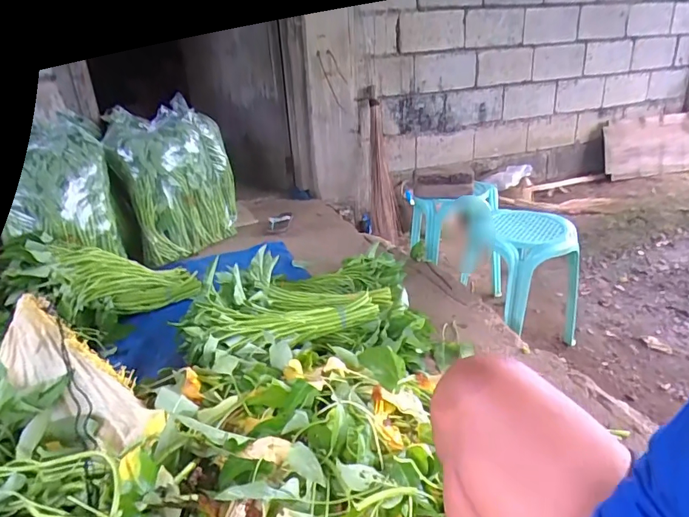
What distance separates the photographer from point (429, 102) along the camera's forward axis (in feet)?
8.721

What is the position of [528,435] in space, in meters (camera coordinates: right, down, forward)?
(0.182, 0.175, 0.467)

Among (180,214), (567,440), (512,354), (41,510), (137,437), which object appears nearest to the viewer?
(567,440)

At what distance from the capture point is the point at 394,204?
2.544 metres

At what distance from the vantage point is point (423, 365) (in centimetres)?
122.5

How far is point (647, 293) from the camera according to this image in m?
2.234

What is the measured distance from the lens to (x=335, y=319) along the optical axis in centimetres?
124.3

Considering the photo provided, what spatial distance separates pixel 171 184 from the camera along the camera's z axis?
1712 mm

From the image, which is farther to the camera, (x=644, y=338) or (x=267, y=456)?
(x=644, y=338)

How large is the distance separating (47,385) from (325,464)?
0.533 m

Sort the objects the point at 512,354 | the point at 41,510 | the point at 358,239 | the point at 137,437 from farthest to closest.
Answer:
1. the point at 358,239
2. the point at 512,354
3. the point at 137,437
4. the point at 41,510

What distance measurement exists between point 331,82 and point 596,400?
4.920 feet

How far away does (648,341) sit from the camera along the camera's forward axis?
71.94 inches

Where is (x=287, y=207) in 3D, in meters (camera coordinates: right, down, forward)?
(-0.289, -0.255, 2.376)

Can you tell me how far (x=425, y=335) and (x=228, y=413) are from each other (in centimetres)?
61.5

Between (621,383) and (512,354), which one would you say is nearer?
(512,354)

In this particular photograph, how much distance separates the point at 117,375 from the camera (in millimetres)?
869

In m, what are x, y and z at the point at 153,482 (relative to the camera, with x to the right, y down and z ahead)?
(-0.273, 0.320, 0.672)

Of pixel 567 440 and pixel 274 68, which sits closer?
pixel 567 440

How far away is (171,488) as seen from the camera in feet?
2.214

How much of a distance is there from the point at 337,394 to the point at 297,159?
5.213 feet

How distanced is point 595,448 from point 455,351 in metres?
0.856

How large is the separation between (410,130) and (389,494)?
2218 millimetres
